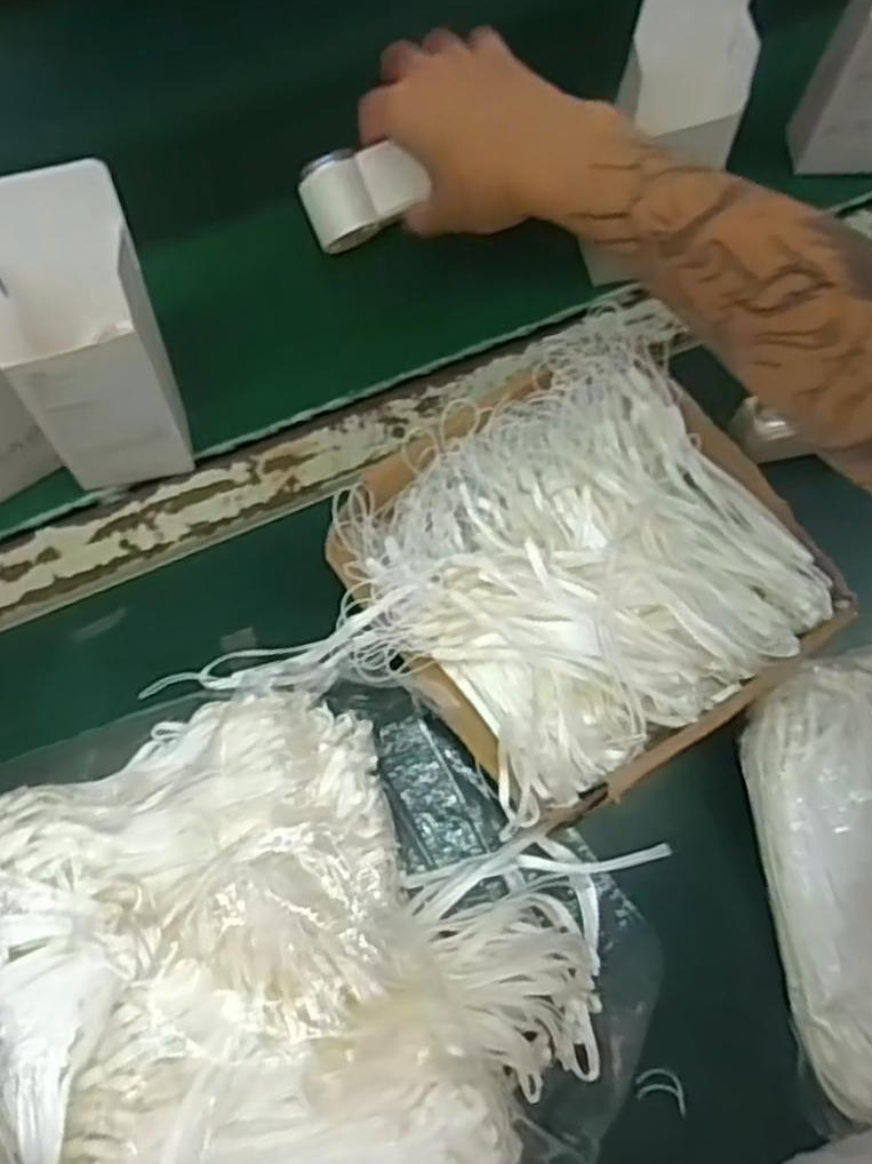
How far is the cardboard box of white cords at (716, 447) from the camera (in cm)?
43.4
